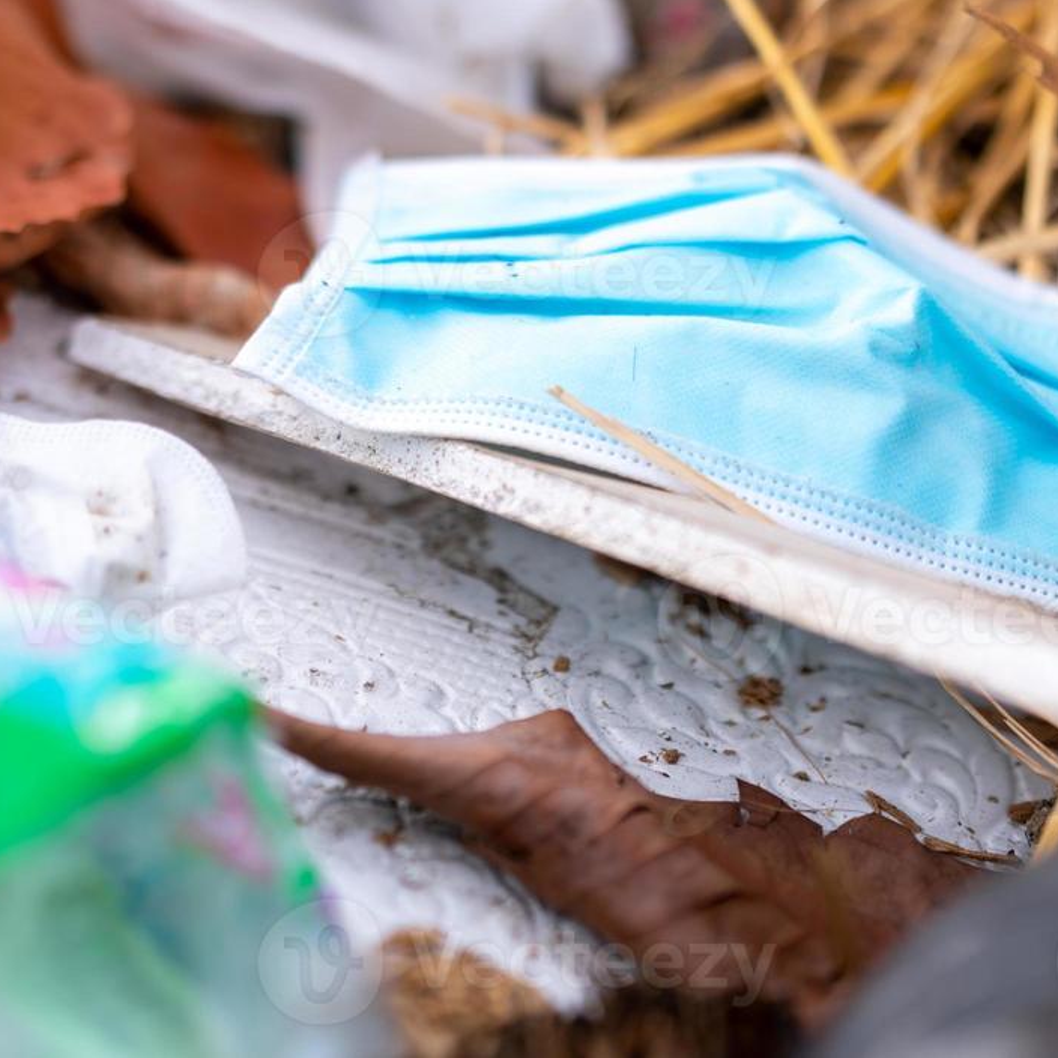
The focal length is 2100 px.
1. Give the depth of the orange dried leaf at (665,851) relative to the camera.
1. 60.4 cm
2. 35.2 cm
2. 35.2 cm
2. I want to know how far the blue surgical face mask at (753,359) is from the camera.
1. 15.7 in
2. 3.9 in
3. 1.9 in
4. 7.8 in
1. 15.7 in
